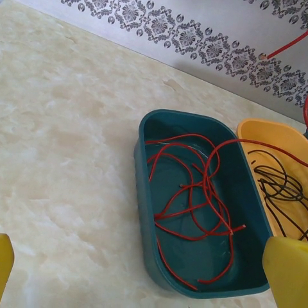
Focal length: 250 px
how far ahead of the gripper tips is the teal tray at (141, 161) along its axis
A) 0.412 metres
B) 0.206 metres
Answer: B)
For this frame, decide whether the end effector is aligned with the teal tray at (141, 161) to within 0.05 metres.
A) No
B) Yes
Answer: A)
